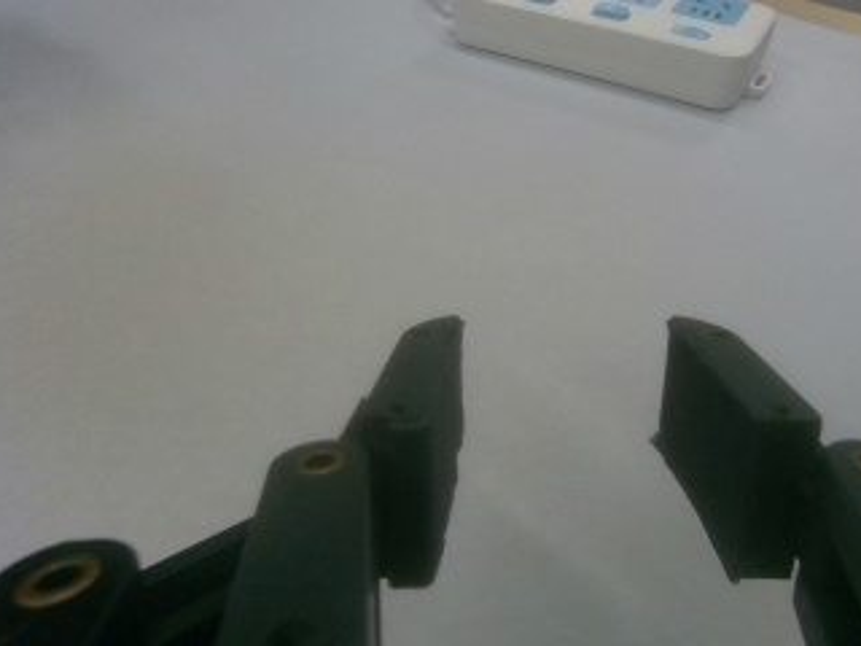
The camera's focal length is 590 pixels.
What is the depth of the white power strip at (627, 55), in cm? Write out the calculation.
Real span ~ 13.1 cm
Edge pixels: (507, 55), (762, 55)
Apparent span = 762 - 507 = 255 px
Distance = focal length * real span / apparent span = 590 * 13.1 / 255 = 30.3 cm
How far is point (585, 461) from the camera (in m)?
0.17
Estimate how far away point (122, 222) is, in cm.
22.8
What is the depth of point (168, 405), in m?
0.17
